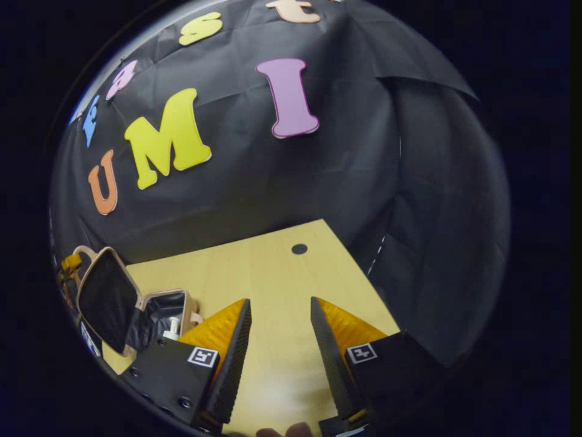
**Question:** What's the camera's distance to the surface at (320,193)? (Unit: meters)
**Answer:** 0.748 m from the camera.

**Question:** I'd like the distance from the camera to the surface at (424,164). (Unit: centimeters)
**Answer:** About 60.2 cm.

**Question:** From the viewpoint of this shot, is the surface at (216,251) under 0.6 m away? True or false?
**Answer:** False.

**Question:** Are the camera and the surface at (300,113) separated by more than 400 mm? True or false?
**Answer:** True.

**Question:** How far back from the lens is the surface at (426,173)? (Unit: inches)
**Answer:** Approximately 24.1 in.

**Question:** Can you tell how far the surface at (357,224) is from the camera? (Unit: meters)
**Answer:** The surface at (357,224) sits about 0.875 m away.

